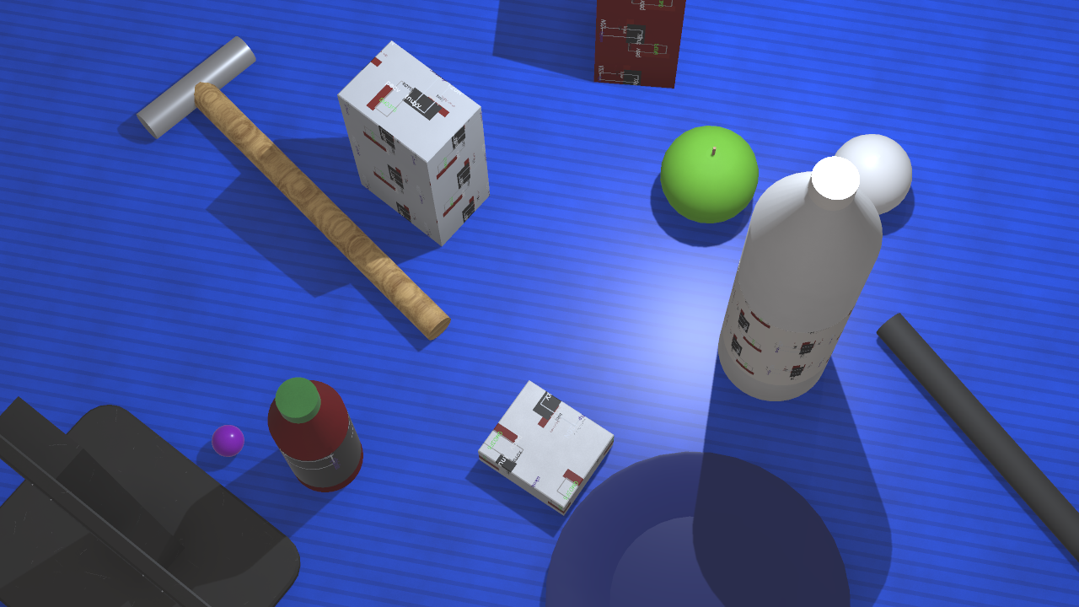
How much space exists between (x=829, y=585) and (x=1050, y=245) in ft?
1.15

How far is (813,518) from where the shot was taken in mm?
1179

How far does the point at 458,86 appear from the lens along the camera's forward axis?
1.34m

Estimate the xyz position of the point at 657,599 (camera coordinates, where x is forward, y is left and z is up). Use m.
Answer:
(1.169, -0.089, -0.225)

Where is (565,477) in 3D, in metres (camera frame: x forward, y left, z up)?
(1.182, -0.020, -0.134)

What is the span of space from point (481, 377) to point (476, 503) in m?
0.10

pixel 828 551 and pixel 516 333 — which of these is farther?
pixel 516 333

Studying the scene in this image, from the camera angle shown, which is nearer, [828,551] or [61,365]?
[828,551]

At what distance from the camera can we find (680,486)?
3.917ft

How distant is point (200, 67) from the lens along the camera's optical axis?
1.32 meters

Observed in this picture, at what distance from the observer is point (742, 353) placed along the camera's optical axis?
3.842 ft

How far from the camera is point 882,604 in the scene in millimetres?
1169

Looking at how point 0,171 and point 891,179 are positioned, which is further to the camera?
point 0,171

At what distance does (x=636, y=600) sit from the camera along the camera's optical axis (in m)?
1.17

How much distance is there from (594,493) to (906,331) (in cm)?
28.0

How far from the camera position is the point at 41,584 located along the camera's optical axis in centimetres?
117.4

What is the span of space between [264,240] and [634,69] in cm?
34.5
